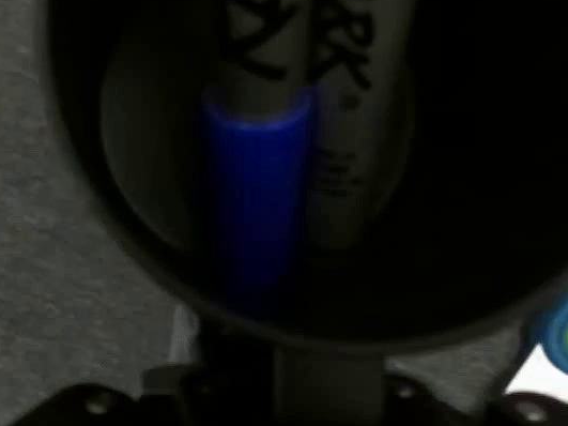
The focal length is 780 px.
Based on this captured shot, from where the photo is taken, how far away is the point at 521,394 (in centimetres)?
13.0

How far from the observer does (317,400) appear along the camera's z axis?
0.117 meters

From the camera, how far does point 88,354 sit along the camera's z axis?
20.6cm

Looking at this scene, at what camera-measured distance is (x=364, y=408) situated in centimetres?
12.0

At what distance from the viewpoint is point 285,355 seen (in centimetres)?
11.7

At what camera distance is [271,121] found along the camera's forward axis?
10.2 centimetres

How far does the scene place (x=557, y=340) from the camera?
0.218 m

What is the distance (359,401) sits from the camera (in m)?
0.121

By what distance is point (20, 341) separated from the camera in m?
0.202
